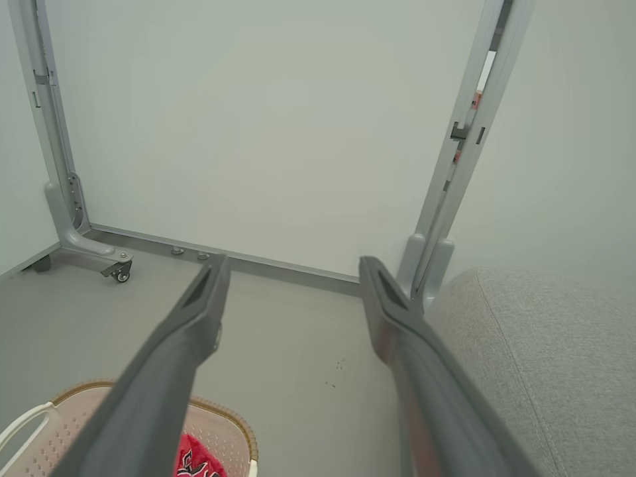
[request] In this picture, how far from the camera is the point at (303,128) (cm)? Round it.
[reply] 74
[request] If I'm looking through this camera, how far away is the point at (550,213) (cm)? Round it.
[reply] 75
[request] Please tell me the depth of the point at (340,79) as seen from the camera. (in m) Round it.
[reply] 0.68
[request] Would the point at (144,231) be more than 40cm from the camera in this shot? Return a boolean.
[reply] true
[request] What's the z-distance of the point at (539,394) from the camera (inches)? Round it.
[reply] 13
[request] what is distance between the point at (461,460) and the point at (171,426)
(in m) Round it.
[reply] 0.05
